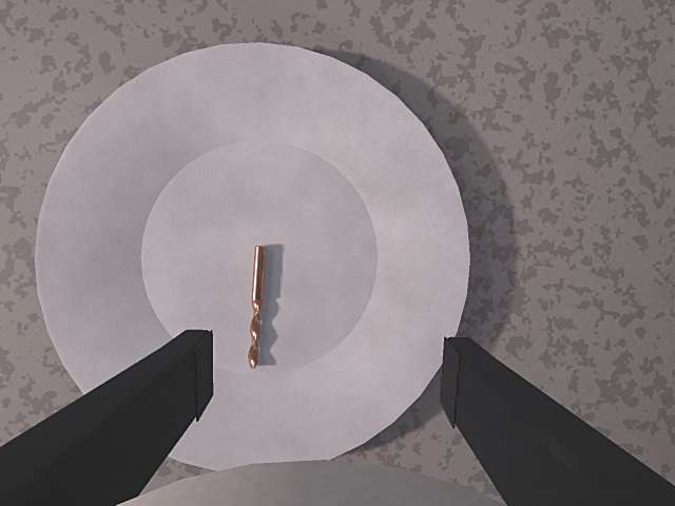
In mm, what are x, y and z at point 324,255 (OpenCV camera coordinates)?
(-8, 2, 258)

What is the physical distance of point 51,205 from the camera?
0.237 m

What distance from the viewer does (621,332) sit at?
0.890ft

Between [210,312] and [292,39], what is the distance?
175mm

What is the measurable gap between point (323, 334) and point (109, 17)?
0.759 feet

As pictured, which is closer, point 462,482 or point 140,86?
point 140,86

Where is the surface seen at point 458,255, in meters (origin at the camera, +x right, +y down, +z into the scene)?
(0.071, 0.002, 0.249)

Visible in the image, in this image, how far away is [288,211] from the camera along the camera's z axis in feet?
0.843

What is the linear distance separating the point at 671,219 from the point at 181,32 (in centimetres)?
33.0

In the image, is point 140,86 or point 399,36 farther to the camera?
point 399,36

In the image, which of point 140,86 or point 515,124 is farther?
point 515,124

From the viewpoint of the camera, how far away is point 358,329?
0.846ft

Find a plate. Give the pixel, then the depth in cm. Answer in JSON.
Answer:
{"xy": [231, 188], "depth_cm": 25.5}

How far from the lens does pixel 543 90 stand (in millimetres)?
269

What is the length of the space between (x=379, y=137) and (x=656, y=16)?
20.1 cm

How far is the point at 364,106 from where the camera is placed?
0.249m

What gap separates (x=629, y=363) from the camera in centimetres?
27.2

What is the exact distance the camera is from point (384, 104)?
9.74 inches
